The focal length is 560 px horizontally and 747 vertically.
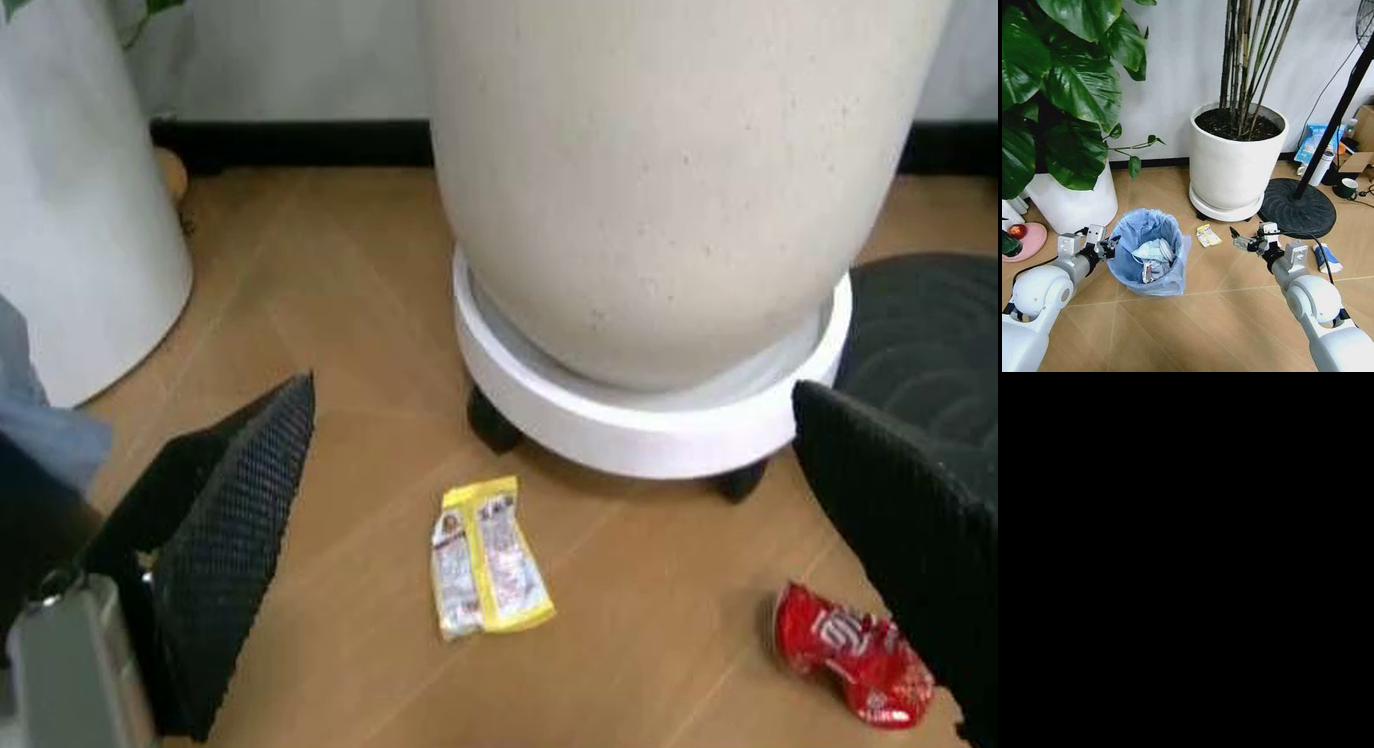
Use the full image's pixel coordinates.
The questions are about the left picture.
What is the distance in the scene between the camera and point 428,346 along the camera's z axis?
75.6cm

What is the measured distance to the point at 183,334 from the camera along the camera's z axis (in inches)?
31.29

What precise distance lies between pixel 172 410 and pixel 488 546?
17.75 inches

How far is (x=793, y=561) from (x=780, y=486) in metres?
0.069

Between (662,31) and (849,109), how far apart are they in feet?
0.431

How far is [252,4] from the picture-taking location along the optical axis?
0.909 m

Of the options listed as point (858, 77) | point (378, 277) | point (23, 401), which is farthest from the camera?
point (378, 277)

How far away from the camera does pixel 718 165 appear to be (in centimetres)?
37.4

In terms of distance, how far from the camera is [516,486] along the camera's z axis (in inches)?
24.46

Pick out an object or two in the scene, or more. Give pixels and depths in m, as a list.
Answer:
- red wrapper (851, 651): 0.452 m
- big white pot (672, 172): 0.380 m
- yellow packet (490, 559): 0.547 m

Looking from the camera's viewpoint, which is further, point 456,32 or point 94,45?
point 94,45

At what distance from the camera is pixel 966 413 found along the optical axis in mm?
555

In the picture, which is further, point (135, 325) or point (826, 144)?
point (135, 325)

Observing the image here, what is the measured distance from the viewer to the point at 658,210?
39.7 centimetres

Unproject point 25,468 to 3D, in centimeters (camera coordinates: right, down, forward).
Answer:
(-21.0, 3.1, 24.3)

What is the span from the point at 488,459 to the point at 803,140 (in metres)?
0.396

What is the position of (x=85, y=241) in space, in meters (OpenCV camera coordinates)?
(-0.482, -0.116, 0.642)

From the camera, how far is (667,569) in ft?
1.823
